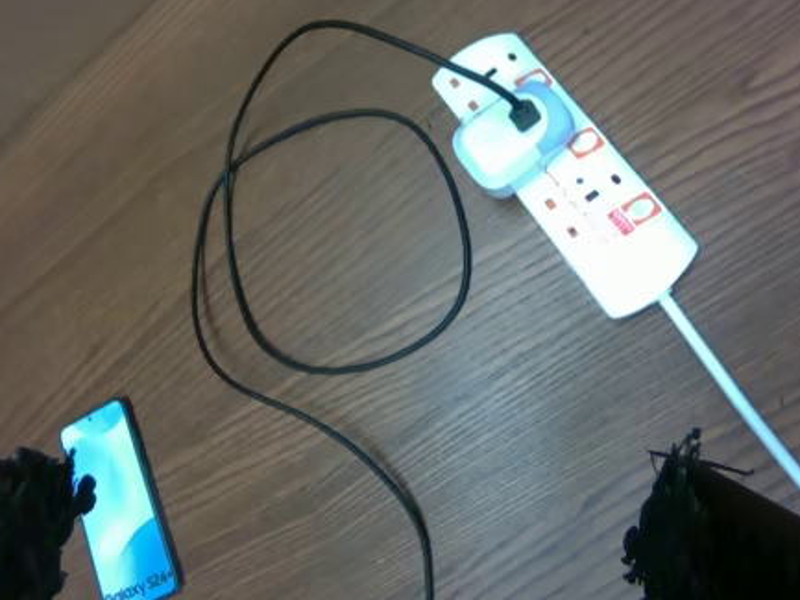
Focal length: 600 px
* **the white adapter @ (557,165) approach depth from the fingertips:** 297mm
* **end effector lateral offset to the white adapter @ (557,165):** 119mm right
